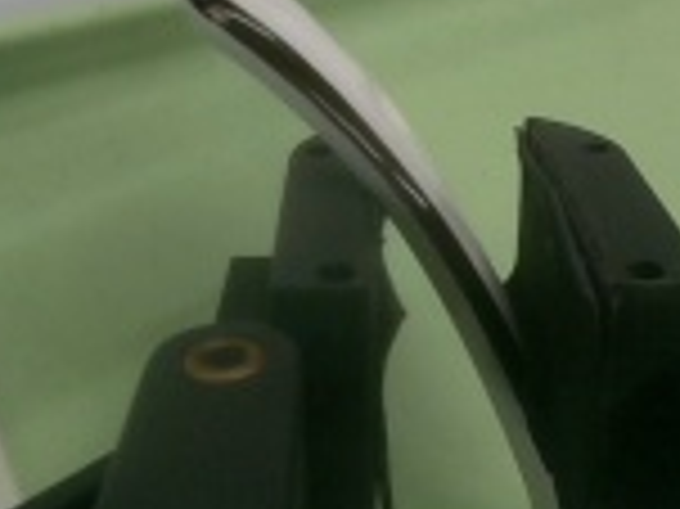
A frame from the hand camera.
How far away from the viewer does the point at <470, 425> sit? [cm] ~14.0 cm
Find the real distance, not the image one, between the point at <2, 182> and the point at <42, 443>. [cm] ~3.0 cm
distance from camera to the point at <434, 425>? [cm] ~13.6 cm
